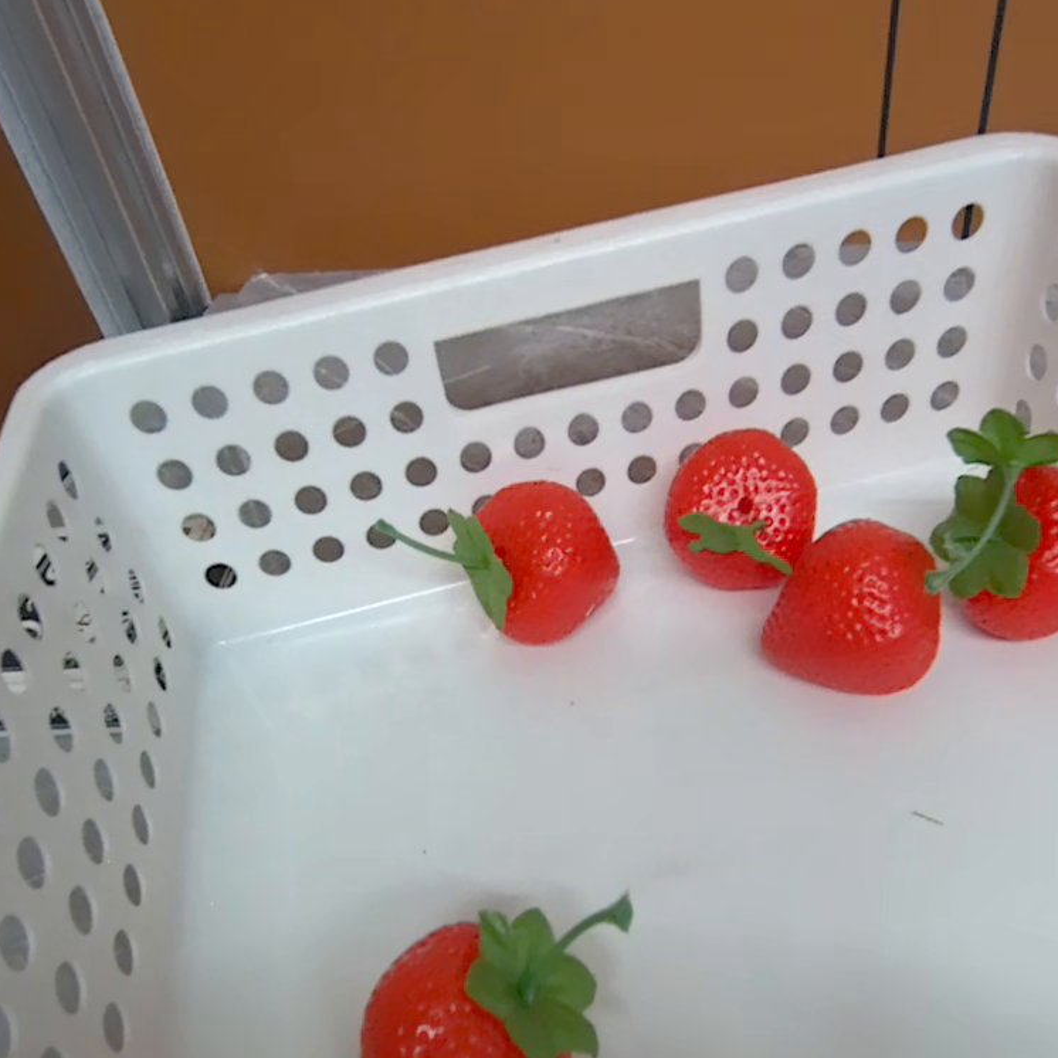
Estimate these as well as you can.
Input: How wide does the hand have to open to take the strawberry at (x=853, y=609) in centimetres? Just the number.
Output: 3.8
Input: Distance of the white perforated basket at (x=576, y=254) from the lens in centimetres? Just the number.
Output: 23.4
